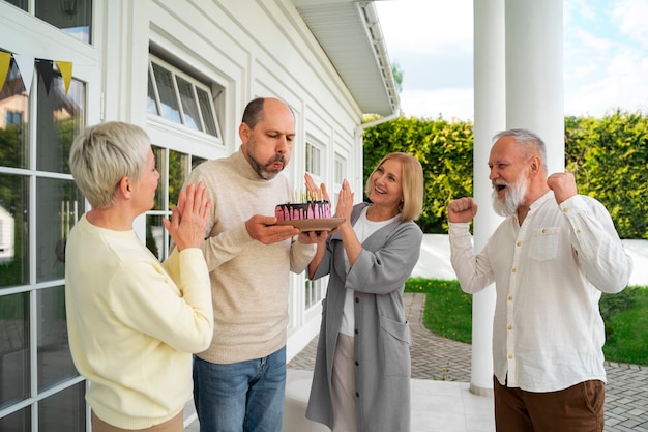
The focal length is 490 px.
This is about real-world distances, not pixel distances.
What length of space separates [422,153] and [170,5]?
9247mm

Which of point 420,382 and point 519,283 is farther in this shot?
point 420,382

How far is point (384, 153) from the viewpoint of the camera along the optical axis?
1200 centimetres

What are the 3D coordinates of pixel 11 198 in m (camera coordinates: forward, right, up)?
(1.79, -1.14, 0.06)

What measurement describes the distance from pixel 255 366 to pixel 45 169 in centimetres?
116

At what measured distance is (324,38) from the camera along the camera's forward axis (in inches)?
241

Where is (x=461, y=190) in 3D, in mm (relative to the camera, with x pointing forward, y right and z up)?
(11320, 3178, 600)

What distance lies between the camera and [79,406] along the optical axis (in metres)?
2.20

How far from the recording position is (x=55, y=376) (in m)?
2.04

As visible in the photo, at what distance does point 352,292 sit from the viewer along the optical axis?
2115 millimetres

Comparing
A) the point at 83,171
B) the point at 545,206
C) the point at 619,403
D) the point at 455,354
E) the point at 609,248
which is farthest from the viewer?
the point at 455,354

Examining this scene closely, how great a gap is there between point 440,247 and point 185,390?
10921 millimetres

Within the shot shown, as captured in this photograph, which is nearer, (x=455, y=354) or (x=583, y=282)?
(x=583, y=282)

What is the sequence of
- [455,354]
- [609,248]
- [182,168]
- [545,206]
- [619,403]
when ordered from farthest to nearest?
[455,354]
[619,403]
[182,168]
[545,206]
[609,248]

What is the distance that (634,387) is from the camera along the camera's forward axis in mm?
4949

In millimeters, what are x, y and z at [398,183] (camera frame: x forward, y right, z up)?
(2111, 320, 139)

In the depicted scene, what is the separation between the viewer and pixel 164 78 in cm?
309

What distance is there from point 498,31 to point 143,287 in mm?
4150

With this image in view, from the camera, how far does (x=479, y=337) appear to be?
13.6 ft

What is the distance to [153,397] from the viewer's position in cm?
121

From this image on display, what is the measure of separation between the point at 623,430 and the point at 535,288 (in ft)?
9.22

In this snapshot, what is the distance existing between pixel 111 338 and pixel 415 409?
10.5ft

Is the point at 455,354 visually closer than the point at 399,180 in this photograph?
No
